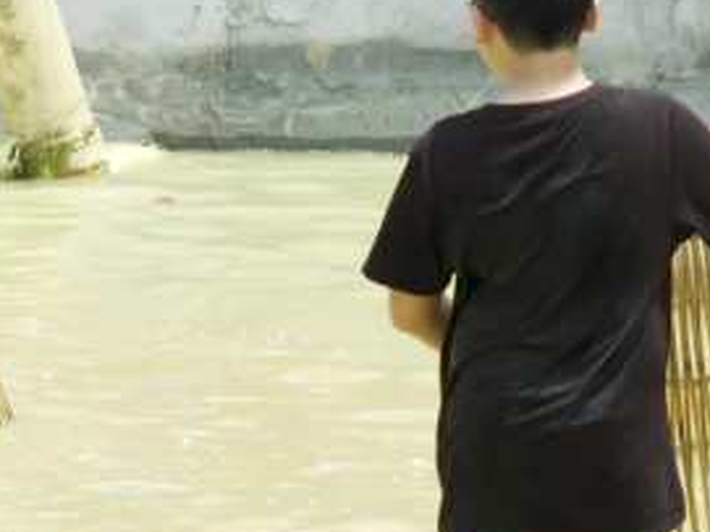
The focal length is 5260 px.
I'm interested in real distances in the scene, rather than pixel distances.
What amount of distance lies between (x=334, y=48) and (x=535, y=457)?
14.6 m

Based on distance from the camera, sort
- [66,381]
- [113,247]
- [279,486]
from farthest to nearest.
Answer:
[113,247]
[66,381]
[279,486]

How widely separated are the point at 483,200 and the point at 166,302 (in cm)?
796

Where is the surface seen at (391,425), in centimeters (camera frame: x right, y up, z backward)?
(9, -41, -1349)

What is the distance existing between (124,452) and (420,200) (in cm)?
420

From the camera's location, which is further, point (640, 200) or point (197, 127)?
point (197, 127)

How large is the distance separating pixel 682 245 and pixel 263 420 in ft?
13.3

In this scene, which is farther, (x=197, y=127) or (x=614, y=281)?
(x=197, y=127)

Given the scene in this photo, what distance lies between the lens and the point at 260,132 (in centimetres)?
2326

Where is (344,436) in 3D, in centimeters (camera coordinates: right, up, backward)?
(-3, -43, -1325)

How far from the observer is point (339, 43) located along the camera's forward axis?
23.1 meters

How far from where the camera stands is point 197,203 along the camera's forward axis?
2044 cm

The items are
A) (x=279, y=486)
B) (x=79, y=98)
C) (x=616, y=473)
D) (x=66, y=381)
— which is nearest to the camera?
(x=616, y=473)

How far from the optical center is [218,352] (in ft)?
49.9

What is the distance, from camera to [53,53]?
71.1ft

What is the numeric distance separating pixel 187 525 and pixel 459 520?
114 inches

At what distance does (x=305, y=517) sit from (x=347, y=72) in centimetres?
1150

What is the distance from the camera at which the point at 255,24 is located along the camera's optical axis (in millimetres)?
23267

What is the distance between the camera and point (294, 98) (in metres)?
23.1

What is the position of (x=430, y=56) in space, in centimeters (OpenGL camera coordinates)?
(33, 92, -2301)

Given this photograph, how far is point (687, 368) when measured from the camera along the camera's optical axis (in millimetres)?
9582

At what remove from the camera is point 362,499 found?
1203 cm

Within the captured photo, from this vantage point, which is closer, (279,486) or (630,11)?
(279,486)
